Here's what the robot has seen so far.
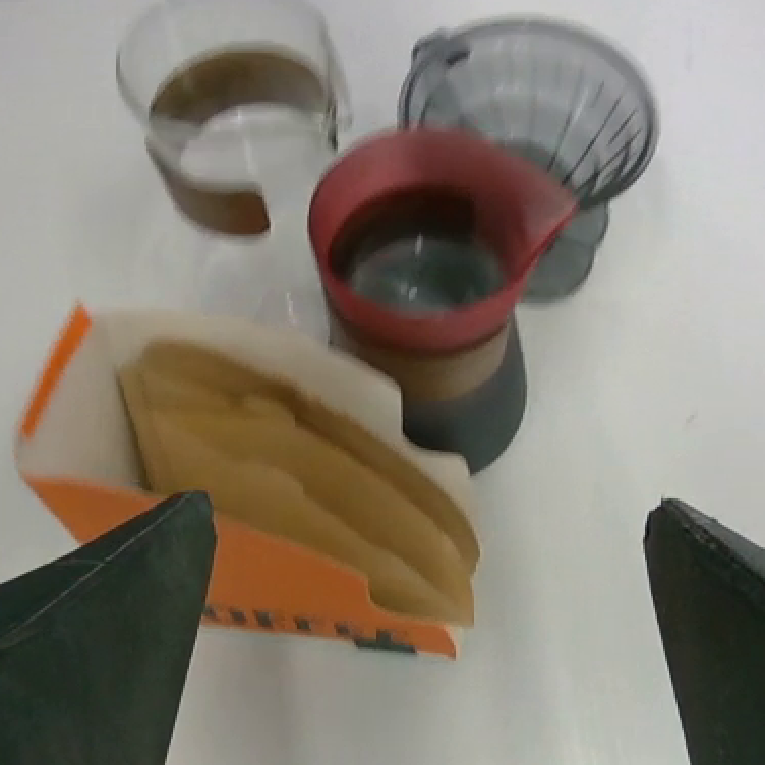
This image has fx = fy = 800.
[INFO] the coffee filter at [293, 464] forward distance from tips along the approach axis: 6.8 centimetres
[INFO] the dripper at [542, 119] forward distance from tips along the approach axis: 26.0 centimetres
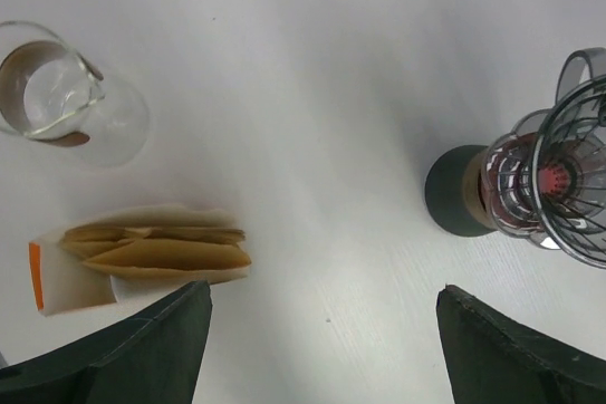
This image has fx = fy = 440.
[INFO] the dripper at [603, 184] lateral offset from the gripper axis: right 18.2 centimetres
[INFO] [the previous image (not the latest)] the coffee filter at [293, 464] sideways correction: left 4.1 centimetres
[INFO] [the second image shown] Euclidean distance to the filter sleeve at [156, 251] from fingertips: 21.8 centimetres
